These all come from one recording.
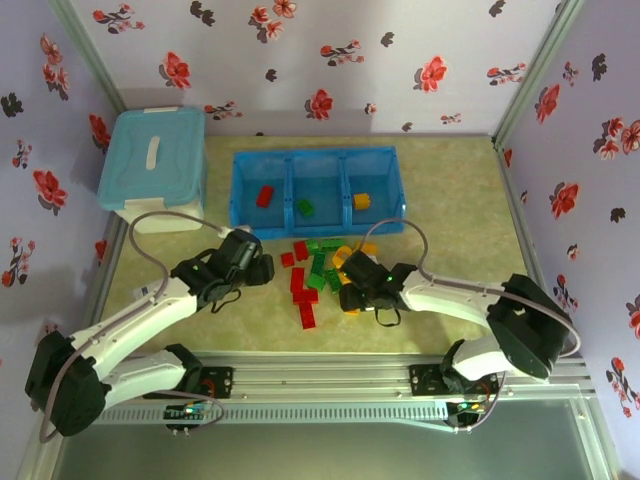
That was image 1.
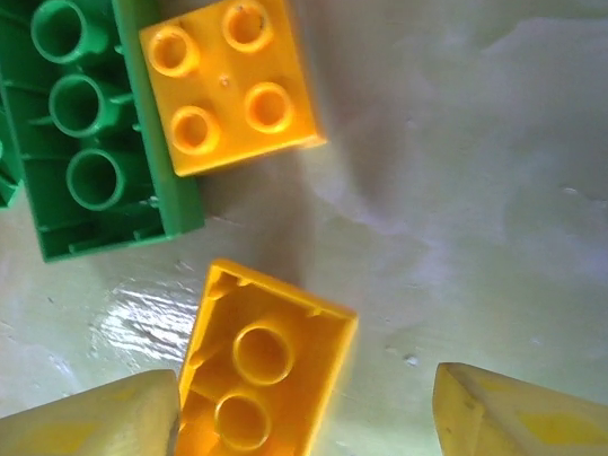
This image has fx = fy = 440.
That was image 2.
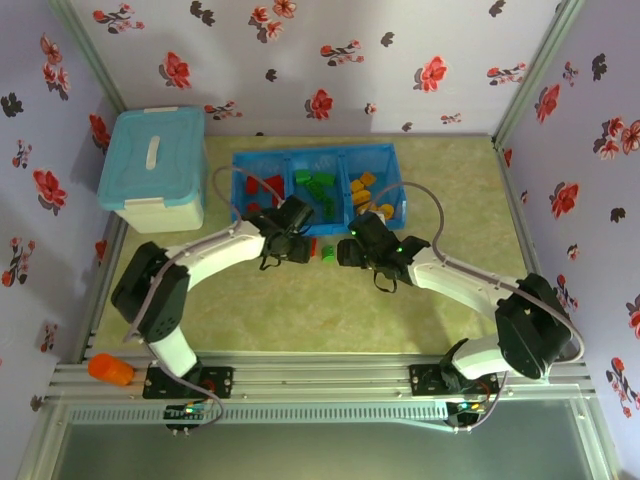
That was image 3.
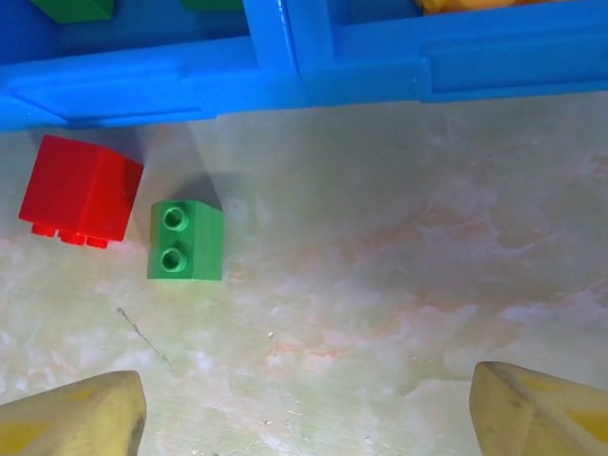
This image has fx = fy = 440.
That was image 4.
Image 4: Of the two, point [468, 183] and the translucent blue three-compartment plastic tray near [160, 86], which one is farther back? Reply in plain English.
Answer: Point [468, 183] is the farther one.
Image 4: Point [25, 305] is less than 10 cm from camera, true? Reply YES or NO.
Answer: NO
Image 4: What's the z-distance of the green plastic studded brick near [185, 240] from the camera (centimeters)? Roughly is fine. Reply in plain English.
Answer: Maybe 17 cm.
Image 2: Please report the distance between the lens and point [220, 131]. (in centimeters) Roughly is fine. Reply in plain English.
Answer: Approximately 9 cm.
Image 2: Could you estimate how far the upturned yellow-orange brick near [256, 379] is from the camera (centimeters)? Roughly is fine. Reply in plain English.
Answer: It's 10 cm away.
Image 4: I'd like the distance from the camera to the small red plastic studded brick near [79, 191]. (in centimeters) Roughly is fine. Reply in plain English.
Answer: 18 cm, roughly.
